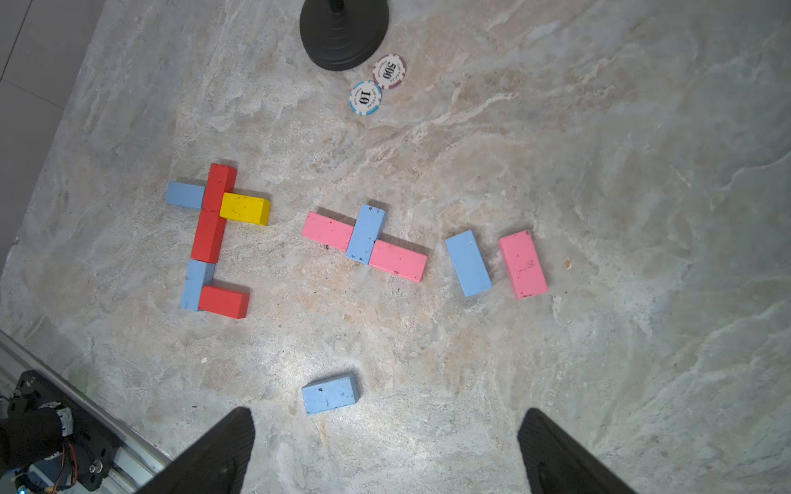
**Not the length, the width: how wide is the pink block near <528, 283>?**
3.1 centimeters

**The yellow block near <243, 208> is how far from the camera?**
36.0 centimeters

